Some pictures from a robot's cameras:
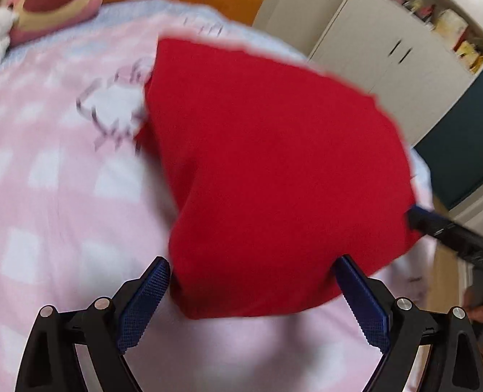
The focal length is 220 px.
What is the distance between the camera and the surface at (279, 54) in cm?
The photo places the surface at (279, 54) at a depth of 42.7 cm.
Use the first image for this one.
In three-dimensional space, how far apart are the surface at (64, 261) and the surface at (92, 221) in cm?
The surface at (64, 261) and the surface at (92, 221) sit about 3.9 cm from each other.
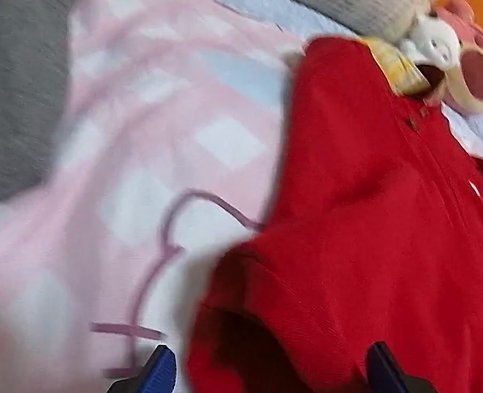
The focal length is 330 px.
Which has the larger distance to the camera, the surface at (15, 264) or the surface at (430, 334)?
Of the two, the surface at (15, 264) and the surface at (430, 334), the farther is the surface at (430, 334).
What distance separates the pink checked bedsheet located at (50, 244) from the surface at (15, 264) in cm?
A string stretched from the pink checked bedsheet located at (50, 244) to the surface at (15, 264) would measure 2.0 cm.
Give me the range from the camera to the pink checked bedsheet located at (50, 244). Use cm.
The pink checked bedsheet located at (50, 244) sits 13.0 cm from the camera.
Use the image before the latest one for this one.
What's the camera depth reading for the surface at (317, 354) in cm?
The surface at (317, 354) has a depth from the camera of 13.1 cm.
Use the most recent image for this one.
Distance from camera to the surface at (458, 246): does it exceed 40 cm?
No
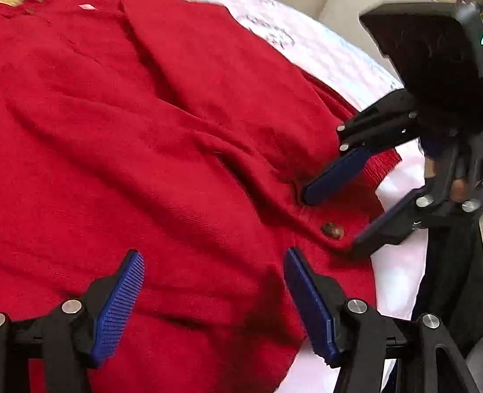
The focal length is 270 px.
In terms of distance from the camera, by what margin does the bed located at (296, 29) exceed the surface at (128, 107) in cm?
The range offset of the bed located at (296, 29) beyond the surface at (128, 107) is 40.5 cm.
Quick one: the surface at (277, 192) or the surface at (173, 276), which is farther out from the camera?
Of the pair the surface at (173, 276) and the surface at (277, 192), the one farther out is the surface at (277, 192).
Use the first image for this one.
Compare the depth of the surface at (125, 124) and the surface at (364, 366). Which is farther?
In terms of distance to the camera, between the surface at (125, 124) and the surface at (364, 366) the larger belongs to the surface at (125, 124).
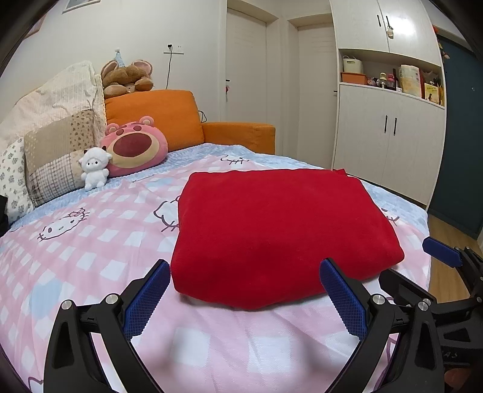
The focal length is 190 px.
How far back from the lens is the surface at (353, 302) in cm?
The surface at (353, 302) lies at roughly 6.7 cm from the camera.
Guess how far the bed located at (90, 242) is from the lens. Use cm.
Along the camera's viewing axis, the bed located at (90, 242) is 25.2 cm out.
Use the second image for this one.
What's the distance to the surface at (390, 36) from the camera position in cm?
Relative to the camera, the surface at (390, 36) sits at a depth of 55.8 cm.
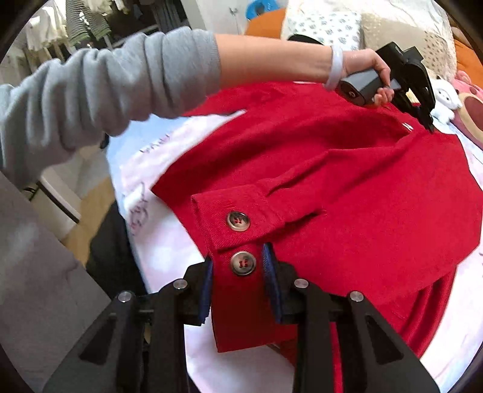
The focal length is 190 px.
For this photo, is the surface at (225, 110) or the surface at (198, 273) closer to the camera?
From the camera's viewpoint, the closer of the surface at (225, 110) and the surface at (198, 273) is the surface at (198, 273).
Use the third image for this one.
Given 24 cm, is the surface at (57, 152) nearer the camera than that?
Yes
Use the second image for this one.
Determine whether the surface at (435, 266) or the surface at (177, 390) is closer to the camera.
Of the surface at (177, 390) and the surface at (435, 266), the one nearer the lens is the surface at (177, 390).
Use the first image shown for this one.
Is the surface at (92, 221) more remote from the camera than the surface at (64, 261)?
Yes
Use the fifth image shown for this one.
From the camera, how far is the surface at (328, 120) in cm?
From the lens, the surface at (328, 120) is about 30.0 cm away.
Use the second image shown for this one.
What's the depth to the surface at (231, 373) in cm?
Looking through the camera, the surface at (231, 373) is about 11.7 cm away.
